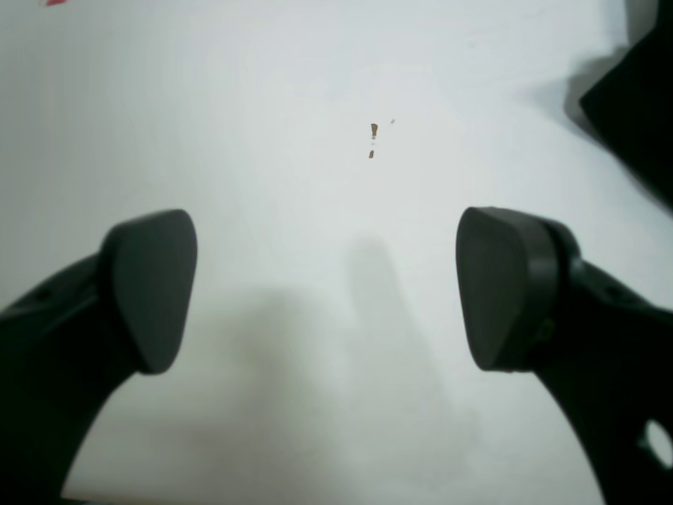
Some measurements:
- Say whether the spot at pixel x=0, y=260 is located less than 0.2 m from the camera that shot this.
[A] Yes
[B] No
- B
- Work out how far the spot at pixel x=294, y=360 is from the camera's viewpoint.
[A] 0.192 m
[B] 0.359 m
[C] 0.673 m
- A
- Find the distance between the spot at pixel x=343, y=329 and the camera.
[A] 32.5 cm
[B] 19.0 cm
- B
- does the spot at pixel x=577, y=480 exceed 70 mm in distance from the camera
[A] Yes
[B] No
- A
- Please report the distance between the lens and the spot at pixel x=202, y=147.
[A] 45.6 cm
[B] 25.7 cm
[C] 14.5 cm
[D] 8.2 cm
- B
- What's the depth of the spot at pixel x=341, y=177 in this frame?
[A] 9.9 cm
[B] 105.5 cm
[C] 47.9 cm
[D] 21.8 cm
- D
